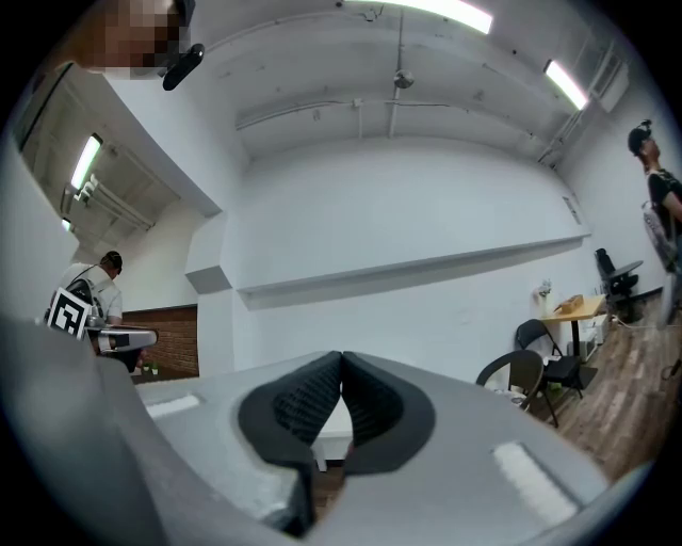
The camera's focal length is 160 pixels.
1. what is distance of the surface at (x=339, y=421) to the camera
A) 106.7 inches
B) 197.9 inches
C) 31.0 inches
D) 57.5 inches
C)
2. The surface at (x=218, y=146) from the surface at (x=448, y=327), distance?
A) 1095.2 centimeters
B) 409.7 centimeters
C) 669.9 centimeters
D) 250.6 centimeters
D)
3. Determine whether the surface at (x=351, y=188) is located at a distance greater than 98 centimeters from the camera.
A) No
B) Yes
B)
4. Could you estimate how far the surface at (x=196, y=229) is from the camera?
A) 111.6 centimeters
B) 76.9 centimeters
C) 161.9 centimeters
A)
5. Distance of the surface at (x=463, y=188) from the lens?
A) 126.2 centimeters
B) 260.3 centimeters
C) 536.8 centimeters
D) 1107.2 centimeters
A)
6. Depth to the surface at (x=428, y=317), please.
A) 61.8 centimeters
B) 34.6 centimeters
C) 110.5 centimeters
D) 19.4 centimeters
C)
